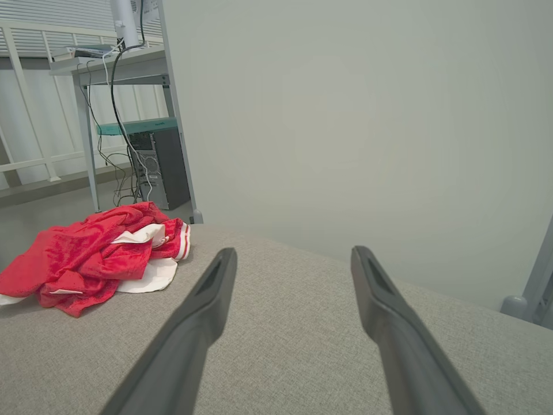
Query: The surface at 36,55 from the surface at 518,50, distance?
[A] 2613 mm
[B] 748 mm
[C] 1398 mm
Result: A
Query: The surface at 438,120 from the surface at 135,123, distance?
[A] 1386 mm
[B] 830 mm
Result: A
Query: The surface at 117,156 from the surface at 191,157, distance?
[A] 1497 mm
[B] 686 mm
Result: A
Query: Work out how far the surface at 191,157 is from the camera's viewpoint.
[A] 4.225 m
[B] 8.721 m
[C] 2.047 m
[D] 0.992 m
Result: D
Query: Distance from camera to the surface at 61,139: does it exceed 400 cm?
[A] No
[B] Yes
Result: A
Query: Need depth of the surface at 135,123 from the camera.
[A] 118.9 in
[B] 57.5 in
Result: B
